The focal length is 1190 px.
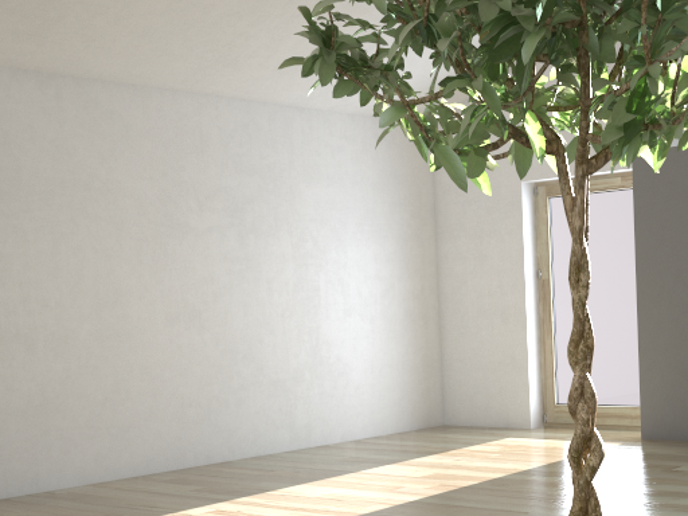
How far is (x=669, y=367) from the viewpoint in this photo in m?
8.97

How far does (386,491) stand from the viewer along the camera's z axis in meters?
7.21

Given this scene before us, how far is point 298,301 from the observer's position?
972cm

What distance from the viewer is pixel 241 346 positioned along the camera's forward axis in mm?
9253

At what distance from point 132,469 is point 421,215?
148 inches

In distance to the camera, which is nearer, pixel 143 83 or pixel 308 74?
pixel 308 74

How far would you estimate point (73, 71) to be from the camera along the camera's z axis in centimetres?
831

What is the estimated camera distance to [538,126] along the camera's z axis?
1.67 metres

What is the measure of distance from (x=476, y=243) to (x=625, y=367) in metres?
1.78

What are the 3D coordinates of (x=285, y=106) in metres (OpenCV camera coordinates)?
(-0.46, -1.20, 9.75)

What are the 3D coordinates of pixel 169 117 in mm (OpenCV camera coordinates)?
(-1253, -1007, 8918)

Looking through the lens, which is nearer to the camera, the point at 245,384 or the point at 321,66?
the point at 321,66

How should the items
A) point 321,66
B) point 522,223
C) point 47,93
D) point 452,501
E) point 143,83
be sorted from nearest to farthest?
1. point 321,66
2. point 452,501
3. point 47,93
4. point 143,83
5. point 522,223

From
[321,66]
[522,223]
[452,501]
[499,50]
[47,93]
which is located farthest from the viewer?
[522,223]

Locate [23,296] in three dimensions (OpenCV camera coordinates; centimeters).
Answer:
(-208, 26, 796)

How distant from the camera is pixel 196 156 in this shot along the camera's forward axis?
9.08 m

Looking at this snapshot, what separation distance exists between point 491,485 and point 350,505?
980mm

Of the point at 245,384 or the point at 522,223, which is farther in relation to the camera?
the point at 522,223

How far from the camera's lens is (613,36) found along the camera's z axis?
177 cm

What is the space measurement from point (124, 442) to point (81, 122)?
2217mm

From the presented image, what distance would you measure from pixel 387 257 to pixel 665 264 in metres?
2.57

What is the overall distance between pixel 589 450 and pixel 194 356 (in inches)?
288

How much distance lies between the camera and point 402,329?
417 inches
